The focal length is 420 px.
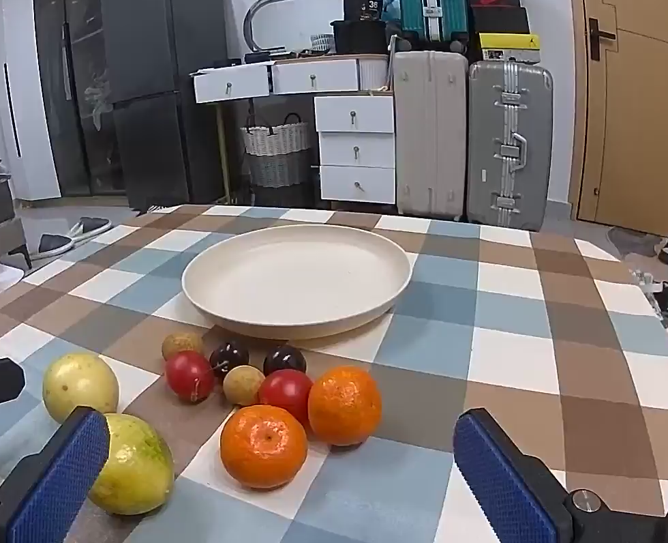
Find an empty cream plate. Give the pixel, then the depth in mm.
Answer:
(296, 282), 425 mm

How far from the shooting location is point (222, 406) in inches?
10.39

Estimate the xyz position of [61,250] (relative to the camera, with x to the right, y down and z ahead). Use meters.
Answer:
(-1.418, -0.132, 1.854)

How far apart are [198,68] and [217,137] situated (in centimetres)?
50.2

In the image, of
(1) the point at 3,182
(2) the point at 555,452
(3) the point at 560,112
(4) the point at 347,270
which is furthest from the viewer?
(3) the point at 560,112

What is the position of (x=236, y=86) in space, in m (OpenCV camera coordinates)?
(-0.516, -1.035, 2.126)

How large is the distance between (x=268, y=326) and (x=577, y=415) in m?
0.234

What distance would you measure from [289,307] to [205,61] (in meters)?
2.664

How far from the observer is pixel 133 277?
45.5cm

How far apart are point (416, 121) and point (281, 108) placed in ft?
3.481

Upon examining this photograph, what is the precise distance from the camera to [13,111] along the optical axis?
2972 millimetres

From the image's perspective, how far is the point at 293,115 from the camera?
2657 mm

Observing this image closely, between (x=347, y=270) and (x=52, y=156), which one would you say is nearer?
(x=347, y=270)

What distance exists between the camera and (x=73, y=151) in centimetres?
289.7

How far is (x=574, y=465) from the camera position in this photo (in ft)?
0.668

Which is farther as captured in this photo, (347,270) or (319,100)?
(319,100)

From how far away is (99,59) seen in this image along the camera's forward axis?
251.6 cm

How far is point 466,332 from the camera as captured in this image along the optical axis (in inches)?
13.36
